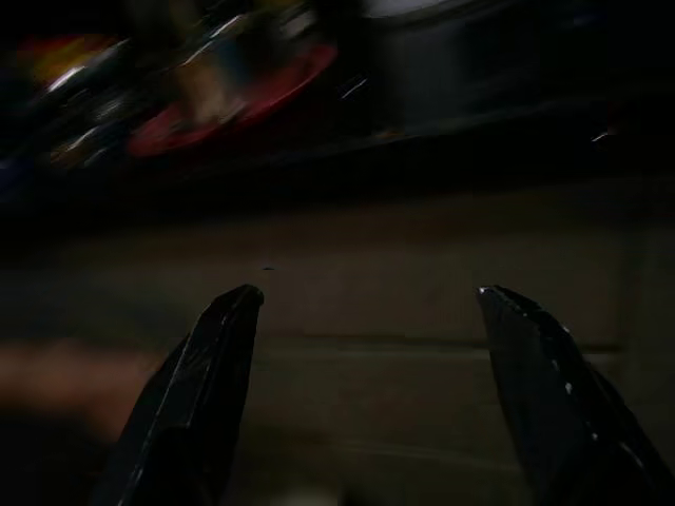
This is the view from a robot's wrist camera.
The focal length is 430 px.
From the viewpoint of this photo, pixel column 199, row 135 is 39.3 centimetres away.
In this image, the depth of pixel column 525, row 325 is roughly 8.7 centimetres.
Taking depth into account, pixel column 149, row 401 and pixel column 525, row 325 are 7.2 centimetres apart.
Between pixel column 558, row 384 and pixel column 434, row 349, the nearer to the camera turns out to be pixel column 558, row 384.
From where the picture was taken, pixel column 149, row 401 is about 7.0 centimetres away.
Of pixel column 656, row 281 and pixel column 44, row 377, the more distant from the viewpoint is pixel column 44, row 377.
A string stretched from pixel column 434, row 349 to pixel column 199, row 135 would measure 30.8 centimetres.
